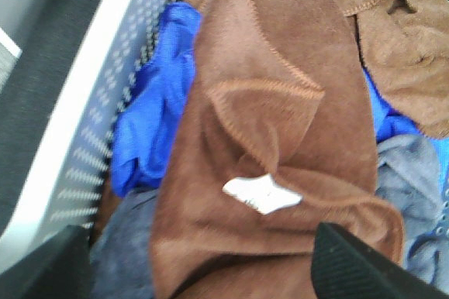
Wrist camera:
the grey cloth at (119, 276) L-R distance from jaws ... Left: 5 centimeters.
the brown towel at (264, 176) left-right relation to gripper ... Right.
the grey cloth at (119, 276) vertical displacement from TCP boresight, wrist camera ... Down: 10 centimeters.
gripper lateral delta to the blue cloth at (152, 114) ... Left: 3 centimeters.
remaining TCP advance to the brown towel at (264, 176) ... 6 centimeters.
